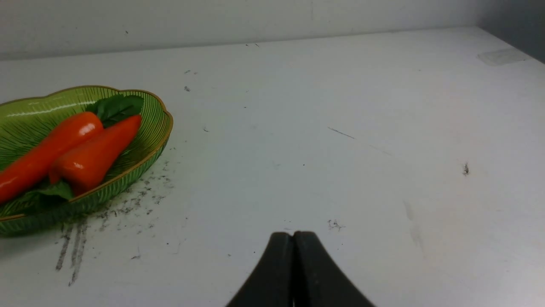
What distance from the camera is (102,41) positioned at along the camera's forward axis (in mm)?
717

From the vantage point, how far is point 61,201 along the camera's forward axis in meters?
0.343

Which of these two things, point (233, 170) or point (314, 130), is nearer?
point (233, 170)

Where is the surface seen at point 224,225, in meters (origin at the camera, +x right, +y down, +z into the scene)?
(-0.049, 0.056, 0.337)

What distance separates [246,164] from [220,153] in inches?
1.44

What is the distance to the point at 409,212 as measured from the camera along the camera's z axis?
0.341 metres

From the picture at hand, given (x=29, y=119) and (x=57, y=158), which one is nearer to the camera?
(x=57, y=158)

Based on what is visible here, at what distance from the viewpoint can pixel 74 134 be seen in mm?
407

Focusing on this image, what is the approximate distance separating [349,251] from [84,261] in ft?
0.693

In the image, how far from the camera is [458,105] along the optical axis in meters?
0.498

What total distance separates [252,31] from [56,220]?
0.522 metres

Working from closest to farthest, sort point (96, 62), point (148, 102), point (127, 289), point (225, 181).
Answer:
point (127, 289), point (225, 181), point (148, 102), point (96, 62)

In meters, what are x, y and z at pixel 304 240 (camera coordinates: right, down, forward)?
(0.007, 0.022, 0.108)

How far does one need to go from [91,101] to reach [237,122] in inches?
7.17

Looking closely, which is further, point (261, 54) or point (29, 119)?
point (261, 54)

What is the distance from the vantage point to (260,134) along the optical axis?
460 millimetres

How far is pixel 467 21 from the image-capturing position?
29.85 inches

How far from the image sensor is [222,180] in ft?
1.273

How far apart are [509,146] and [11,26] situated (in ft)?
2.648

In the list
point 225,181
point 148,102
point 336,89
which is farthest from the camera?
point 336,89

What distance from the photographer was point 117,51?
72.8 centimetres

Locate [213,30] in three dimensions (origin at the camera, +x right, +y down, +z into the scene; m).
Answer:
(-0.127, -0.243, 0.726)

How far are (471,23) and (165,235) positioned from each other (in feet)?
2.365
